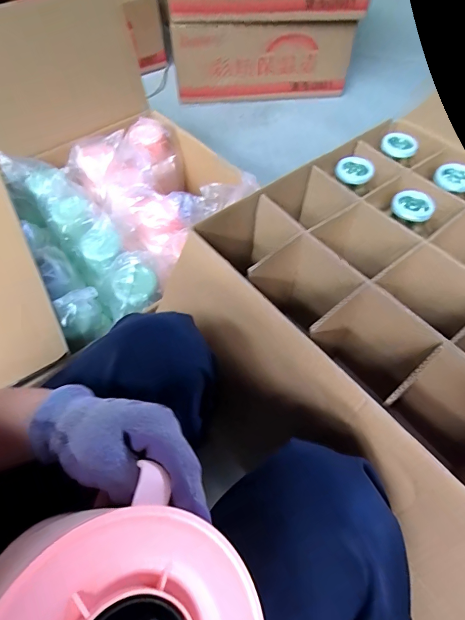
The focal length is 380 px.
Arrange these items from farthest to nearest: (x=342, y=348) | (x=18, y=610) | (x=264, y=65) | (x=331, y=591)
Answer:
(x=264, y=65) → (x=342, y=348) → (x=331, y=591) → (x=18, y=610)

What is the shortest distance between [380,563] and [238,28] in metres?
1.379

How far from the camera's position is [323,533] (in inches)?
10.51

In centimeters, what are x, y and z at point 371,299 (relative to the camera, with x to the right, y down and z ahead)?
(17.3, -1.3, 46.9)

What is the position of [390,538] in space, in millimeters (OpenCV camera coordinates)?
(125, 181, 298)

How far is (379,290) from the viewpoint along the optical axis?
458 mm

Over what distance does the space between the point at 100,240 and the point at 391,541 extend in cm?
59.1

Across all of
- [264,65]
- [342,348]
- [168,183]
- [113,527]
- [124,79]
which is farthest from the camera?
[264,65]

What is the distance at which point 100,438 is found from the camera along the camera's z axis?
0.245m

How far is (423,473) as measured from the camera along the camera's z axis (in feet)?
1.165

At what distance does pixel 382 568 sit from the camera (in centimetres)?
28.5

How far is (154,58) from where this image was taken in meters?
1.254

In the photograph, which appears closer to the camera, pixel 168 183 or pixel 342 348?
pixel 342 348

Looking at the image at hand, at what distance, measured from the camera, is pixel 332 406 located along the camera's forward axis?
412 mm

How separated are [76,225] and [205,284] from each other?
0.333 meters

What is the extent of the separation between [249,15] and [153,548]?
54.76 inches

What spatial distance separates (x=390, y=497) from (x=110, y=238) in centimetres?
56.3

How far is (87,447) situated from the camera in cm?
24.2

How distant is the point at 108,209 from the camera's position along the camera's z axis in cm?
72.6

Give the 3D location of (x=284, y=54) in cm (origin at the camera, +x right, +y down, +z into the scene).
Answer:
(17.8, -87.0, 128.3)

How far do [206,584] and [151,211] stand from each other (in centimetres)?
62.4

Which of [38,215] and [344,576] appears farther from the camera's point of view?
[38,215]

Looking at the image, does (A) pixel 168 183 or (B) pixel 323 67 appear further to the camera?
(B) pixel 323 67
